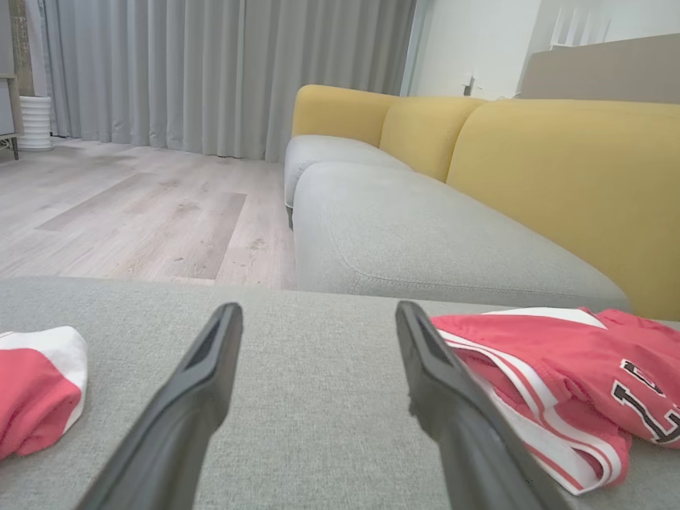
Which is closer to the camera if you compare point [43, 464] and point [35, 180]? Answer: point [43, 464]
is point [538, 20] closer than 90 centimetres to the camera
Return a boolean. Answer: false
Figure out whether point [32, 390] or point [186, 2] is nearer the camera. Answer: point [32, 390]
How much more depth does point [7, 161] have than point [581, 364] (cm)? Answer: 202 centimetres
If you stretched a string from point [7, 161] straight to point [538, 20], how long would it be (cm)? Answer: 294 centimetres
